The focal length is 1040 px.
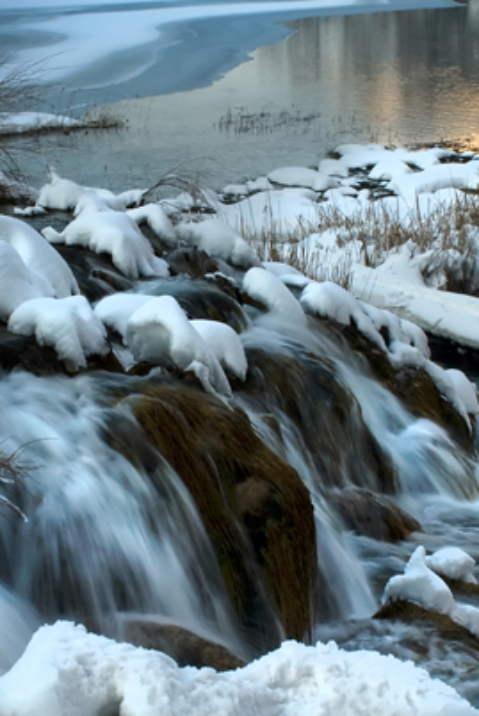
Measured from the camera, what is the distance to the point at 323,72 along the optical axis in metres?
30.3

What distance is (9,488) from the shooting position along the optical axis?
5187 millimetres

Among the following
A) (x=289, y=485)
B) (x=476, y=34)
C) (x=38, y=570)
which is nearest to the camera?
(x=38, y=570)

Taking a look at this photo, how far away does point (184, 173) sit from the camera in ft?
55.9

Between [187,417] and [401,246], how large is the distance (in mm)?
7527

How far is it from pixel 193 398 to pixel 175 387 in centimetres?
14

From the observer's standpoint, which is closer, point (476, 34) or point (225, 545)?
point (225, 545)

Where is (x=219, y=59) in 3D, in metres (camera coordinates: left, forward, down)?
(0.61, 32.07, -9.14)

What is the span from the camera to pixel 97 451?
561 cm

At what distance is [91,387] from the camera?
6.18 meters

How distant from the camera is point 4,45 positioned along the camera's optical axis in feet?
102

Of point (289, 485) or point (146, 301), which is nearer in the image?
point (289, 485)

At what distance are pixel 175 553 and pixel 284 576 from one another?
0.61 meters

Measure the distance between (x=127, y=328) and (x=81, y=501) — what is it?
1898 millimetres

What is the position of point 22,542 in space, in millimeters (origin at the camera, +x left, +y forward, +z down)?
(1056, 5002, 896)

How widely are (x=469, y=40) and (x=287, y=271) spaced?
2981cm

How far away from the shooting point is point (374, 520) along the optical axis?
6846mm

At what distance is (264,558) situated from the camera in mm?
5483

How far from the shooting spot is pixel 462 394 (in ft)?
29.0

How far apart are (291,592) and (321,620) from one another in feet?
0.93

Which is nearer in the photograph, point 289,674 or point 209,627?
point 289,674

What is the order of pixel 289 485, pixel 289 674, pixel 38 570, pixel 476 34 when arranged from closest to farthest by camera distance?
1. pixel 289 674
2. pixel 38 570
3. pixel 289 485
4. pixel 476 34

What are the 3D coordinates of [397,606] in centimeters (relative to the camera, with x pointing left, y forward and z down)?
(-83, 539, 130)
